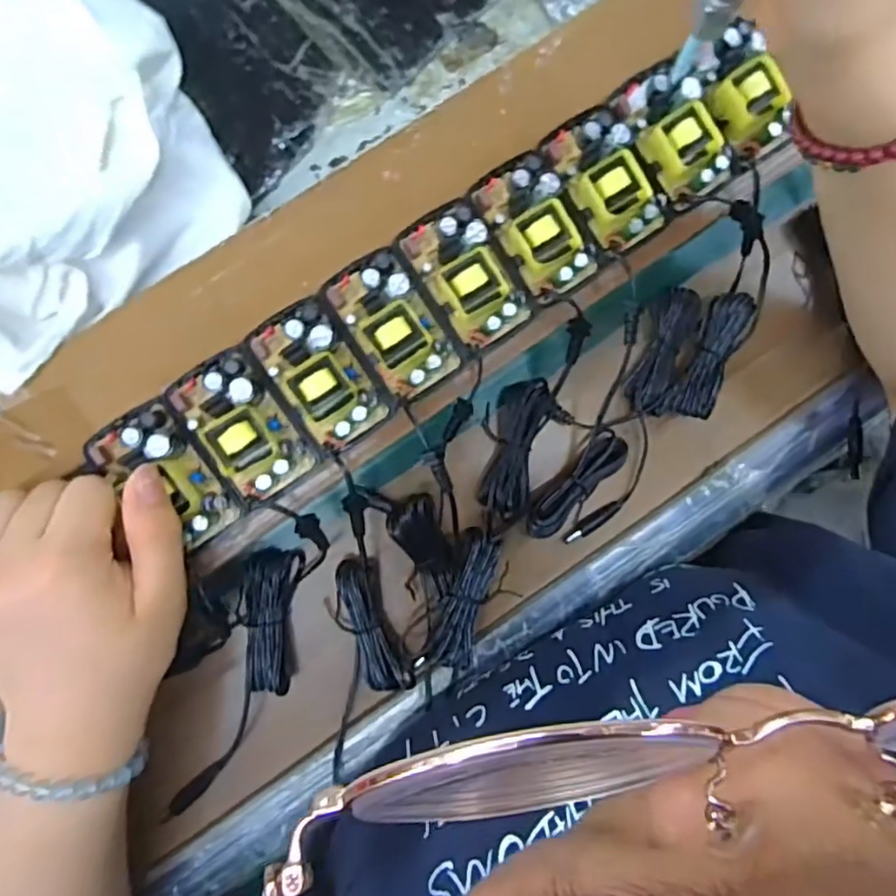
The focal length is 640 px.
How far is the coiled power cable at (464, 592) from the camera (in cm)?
34.9
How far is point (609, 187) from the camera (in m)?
0.301
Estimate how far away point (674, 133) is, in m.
0.303
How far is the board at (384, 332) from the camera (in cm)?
30.0
